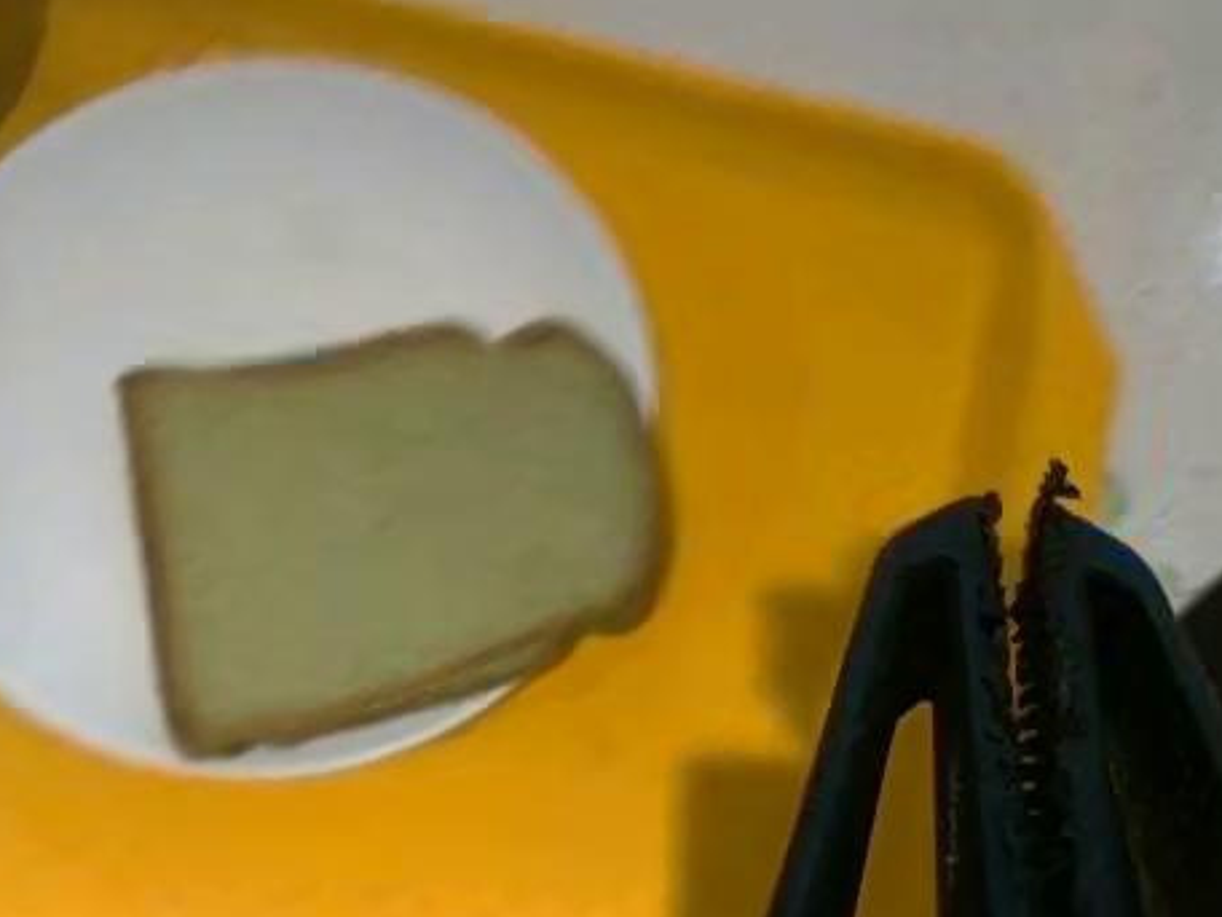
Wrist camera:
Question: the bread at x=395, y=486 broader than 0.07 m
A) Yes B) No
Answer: A

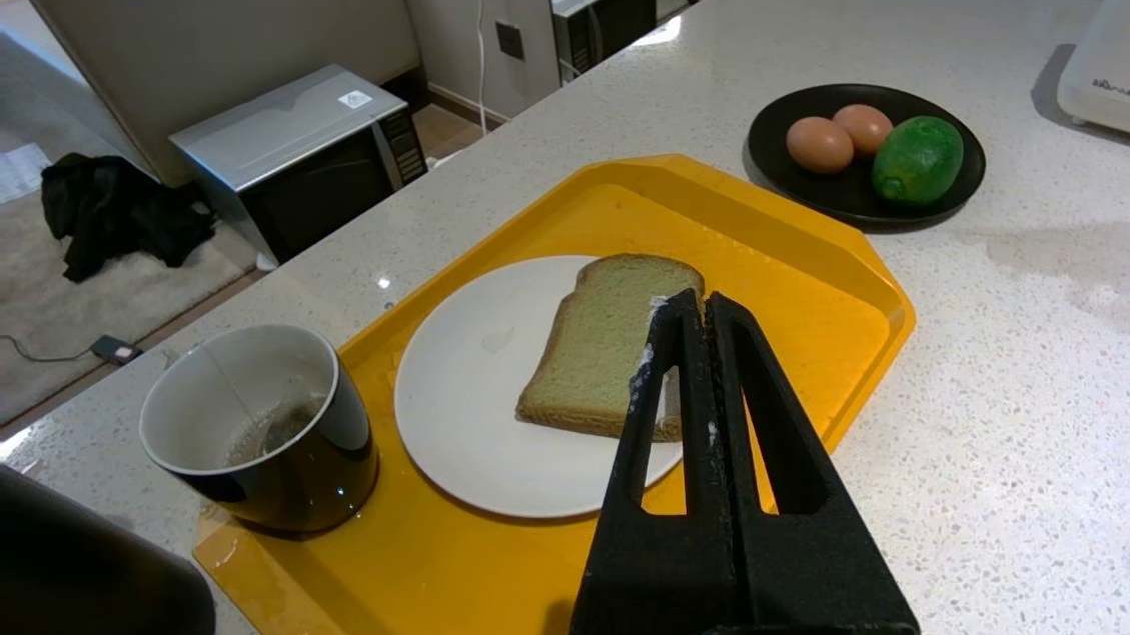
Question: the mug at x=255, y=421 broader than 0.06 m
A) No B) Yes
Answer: B

